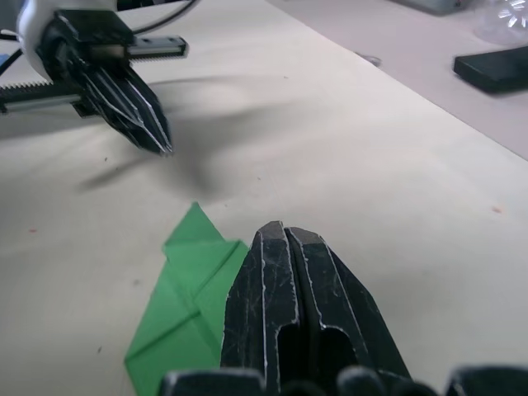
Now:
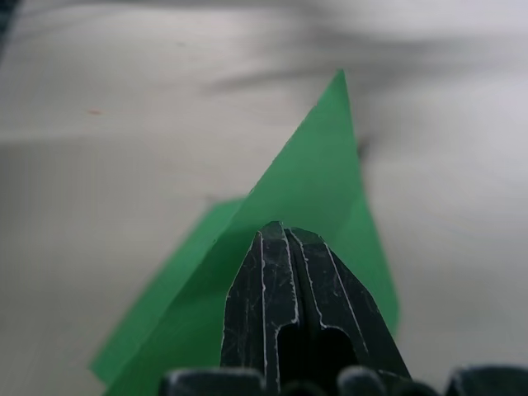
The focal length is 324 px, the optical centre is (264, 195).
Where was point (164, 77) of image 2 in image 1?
[97, 185]
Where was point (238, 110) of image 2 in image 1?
[159, 200]
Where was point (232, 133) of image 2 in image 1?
[155, 220]
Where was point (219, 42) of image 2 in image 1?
hidden
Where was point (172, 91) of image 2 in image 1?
[104, 196]
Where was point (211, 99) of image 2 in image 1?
[137, 195]
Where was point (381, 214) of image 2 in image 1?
hidden
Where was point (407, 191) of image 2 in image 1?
hidden
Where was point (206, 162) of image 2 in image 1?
[136, 248]
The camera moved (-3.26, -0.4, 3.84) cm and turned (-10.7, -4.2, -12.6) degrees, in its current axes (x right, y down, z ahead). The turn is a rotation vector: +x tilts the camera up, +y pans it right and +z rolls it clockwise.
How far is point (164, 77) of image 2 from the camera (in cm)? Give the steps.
Match in image 1: (97, 185)
Lens distortion: small
Without the rotation = (97, 185) rotated by (10.7, 4.2, 12.6) degrees = (134, 91)
Parallax in x = 134 - 164 = -30 px
Pixels from centre = 134 - 264 = -130 px
Depth = (focal length * move right - pixels from centre * move ahead) / parallax = (324 * (-3.26) - (-130) * 3.84) / (-30) = (-1056.24 - (-499.2)) / (-30) = -557.04 / (-30) = 18.6 cm
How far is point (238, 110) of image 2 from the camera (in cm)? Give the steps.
Match in image 1: (159, 200)
Lens distortion: small
Without the rotation = (159, 200) rotated by (10.7, 4.2, 12.6) degrees = (191, 119)
Parallax in x = 191 - 238 = -47 px
Pixels from centre = 191 - 264 = -73 px
Depth = (focal length * move right - pixels from centre * move ahead) / parallax = (324 * (-3.26) - (-73) * 3.84) / (-47) = (-1056.24 - (-280.32)) / (-47) = -775.92 / (-47) = 16.5 cm
